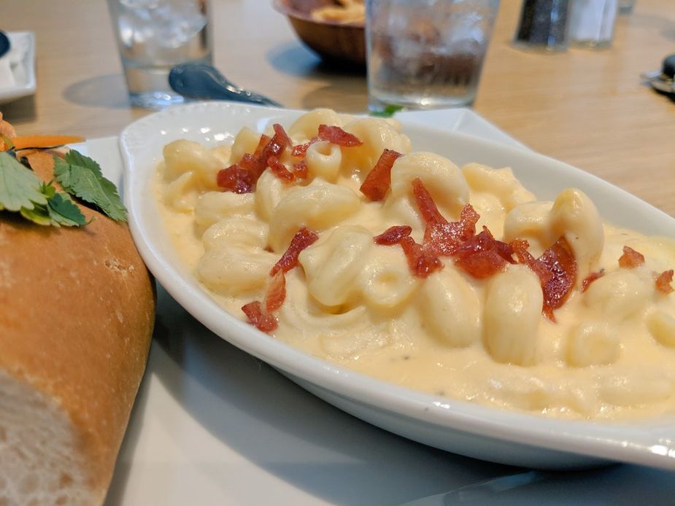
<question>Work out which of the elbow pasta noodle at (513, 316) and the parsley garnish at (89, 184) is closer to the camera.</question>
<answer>elbow pasta noodle</answer>
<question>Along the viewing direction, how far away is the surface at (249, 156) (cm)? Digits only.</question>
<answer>34.1</answer>
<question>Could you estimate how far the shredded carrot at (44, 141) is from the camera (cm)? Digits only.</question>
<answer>32.0</answer>
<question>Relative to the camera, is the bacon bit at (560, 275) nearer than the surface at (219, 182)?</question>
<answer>Yes</answer>
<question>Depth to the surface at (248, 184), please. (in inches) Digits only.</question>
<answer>13.2</answer>
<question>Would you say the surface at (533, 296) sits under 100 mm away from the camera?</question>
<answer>No</answer>
